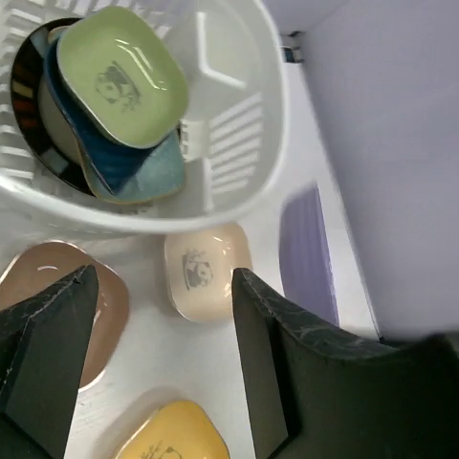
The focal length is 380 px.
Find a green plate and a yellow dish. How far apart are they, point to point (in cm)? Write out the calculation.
Green plate: at (119, 69), depth ≈ 40.7 cm
Yellow dish: at (178, 432), depth ≈ 47.2 cm
Offset in the image plane ≈ 43.6 cm
Depth offset = 47.2 - 40.7 = 6.5 cm
Straight-line distance = √(offset in the image plane² + depth offset²) = √(43.6² + 6.5²) = 44.1 cm
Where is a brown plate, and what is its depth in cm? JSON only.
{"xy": [46, 262], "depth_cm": 41.1}
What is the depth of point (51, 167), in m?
0.392
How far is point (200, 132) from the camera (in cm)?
57.1
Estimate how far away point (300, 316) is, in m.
0.095
